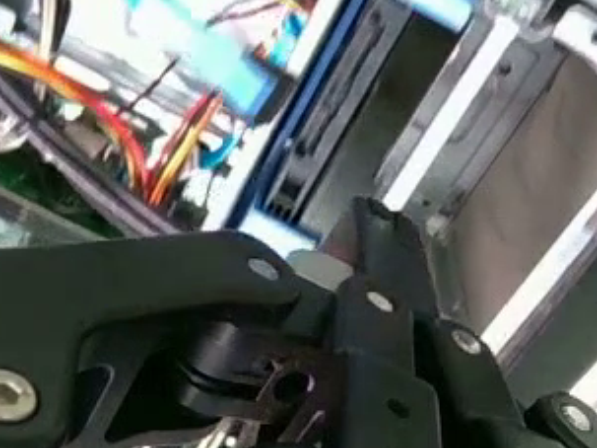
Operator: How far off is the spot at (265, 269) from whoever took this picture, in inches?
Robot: ~4.6 inches
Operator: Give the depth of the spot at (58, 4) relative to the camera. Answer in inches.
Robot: ~11.4 inches
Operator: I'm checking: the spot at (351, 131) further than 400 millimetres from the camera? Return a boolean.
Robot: false
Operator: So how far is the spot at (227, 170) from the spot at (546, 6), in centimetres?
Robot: ~14.8 centimetres
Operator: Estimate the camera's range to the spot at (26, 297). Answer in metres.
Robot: ~0.086 metres
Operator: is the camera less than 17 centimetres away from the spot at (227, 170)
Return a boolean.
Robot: false
